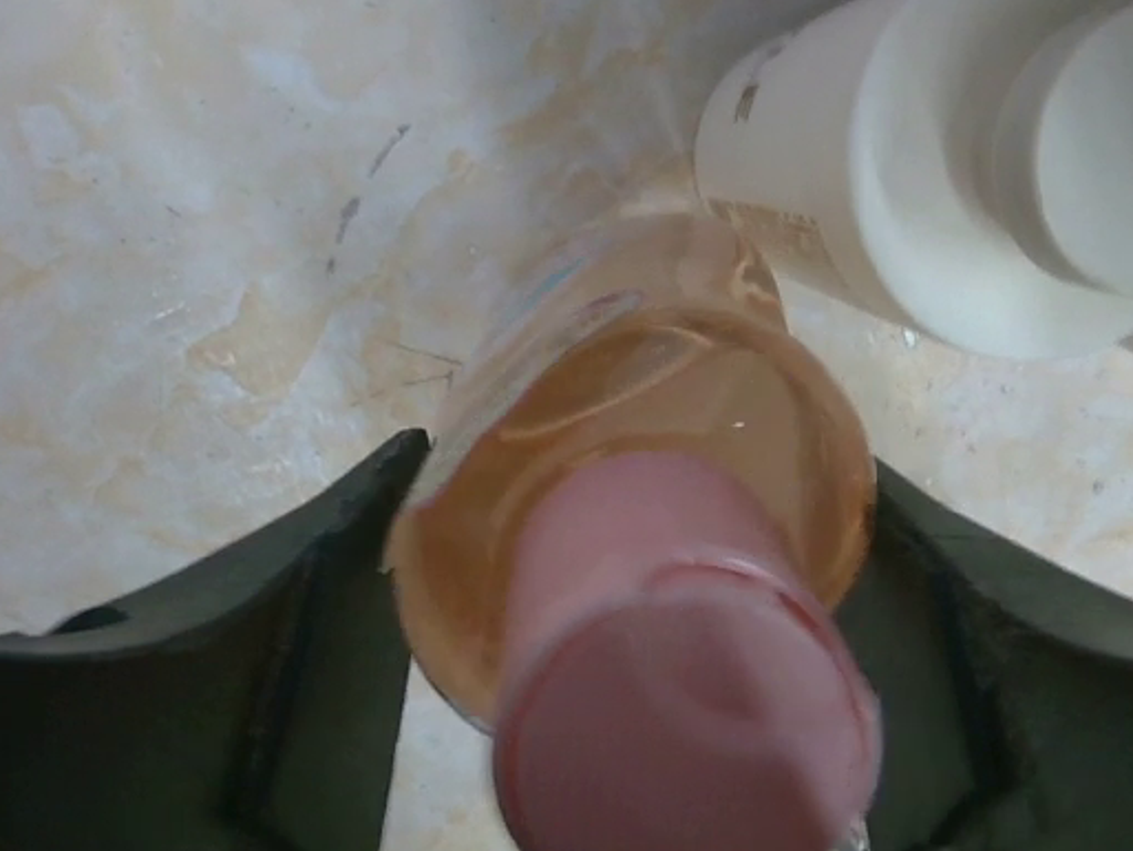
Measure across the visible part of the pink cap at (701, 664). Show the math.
Actual size ≈ 3.0 cm
Edges: (506, 664), (853, 664)
Apparent size = 853 - 506 = 347 px
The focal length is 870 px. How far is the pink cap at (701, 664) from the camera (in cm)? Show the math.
Distance from the camera = focal length * actual size / apparent size = 870 * 3.0 / 347 = 7.5 cm
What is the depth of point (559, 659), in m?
0.072
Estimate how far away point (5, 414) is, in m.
0.249
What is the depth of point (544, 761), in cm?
7.3
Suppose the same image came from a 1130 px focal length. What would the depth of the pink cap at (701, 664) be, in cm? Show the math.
Distance from the camera = focal length * actual size / apparent size = 1130 * 3.0 / 347 = 9.8 cm
